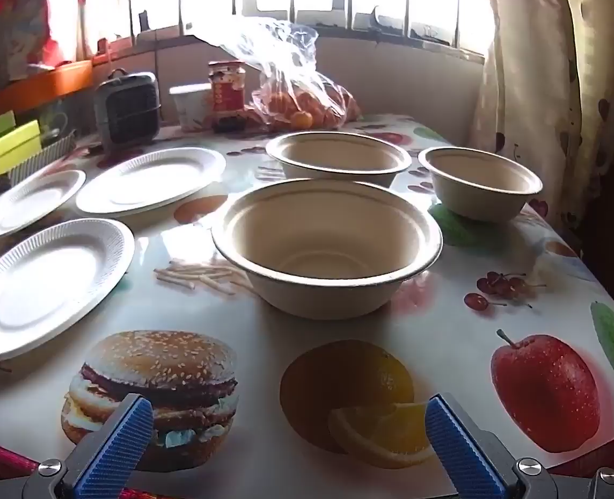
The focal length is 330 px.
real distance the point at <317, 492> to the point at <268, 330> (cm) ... 9.2
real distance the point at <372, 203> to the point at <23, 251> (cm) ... 31.8
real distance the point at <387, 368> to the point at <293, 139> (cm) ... 25.3
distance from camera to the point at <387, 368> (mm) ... 157
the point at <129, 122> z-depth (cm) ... 49.3
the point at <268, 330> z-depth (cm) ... 17.7
